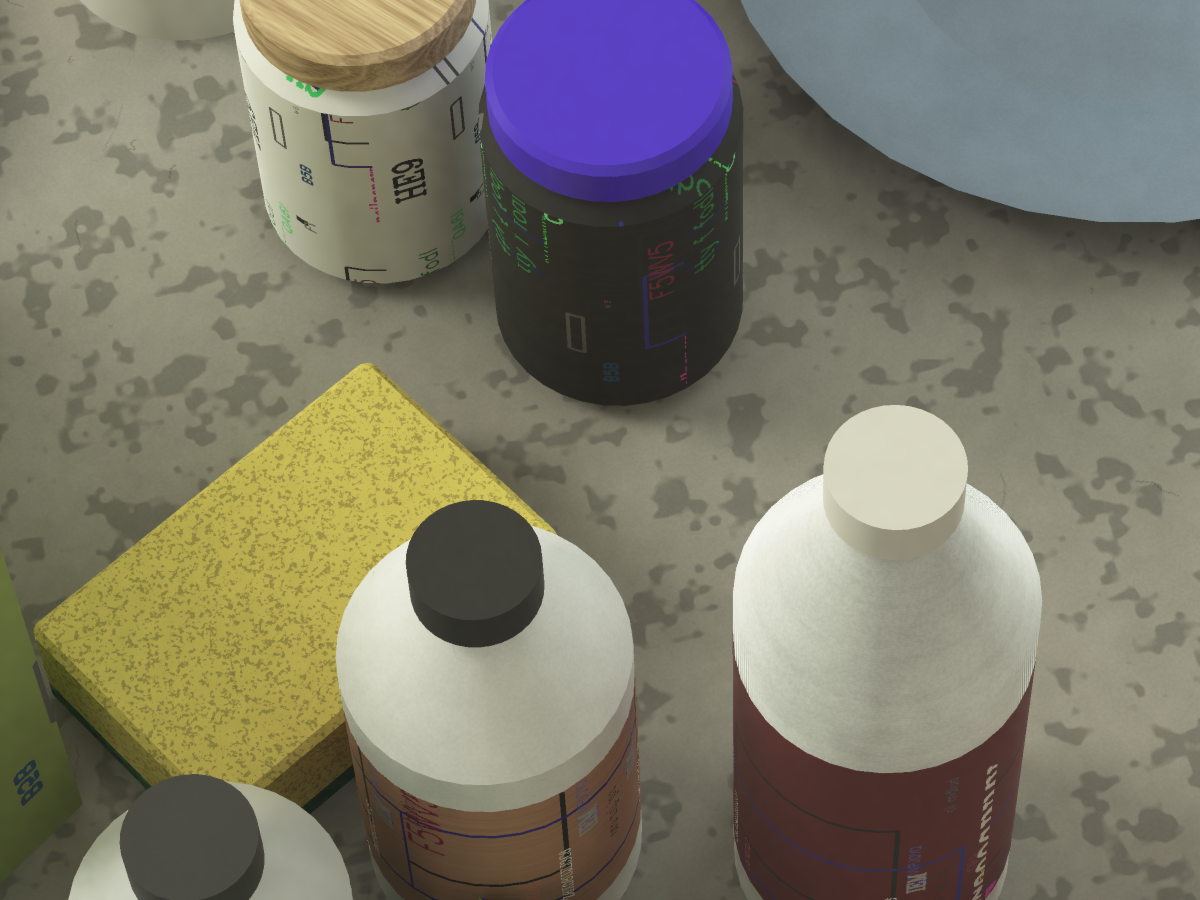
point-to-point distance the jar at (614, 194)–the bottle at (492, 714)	148mm
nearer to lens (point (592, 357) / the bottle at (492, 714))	the bottle at (492, 714)
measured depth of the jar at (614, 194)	1011mm
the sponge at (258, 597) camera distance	1036mm
